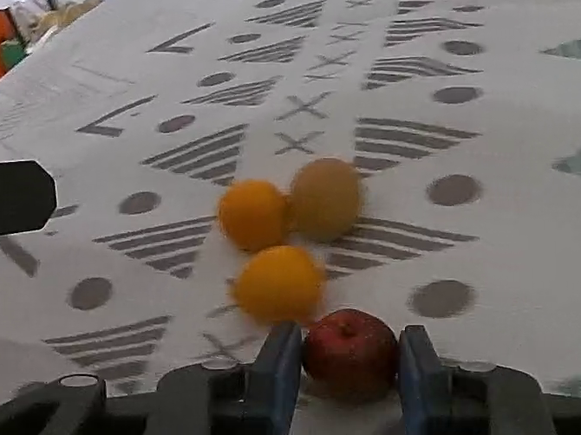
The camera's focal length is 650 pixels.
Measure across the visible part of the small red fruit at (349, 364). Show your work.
Actual span ~ 1.9 cm
Edge pixels: (346, 398), (355, 310)
Span in pixels = sqrt((355 - 346)**2 + (398 - 310)**2) = 88 px
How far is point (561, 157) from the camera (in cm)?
21.8
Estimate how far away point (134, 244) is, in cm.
23.4
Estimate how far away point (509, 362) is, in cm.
16.5
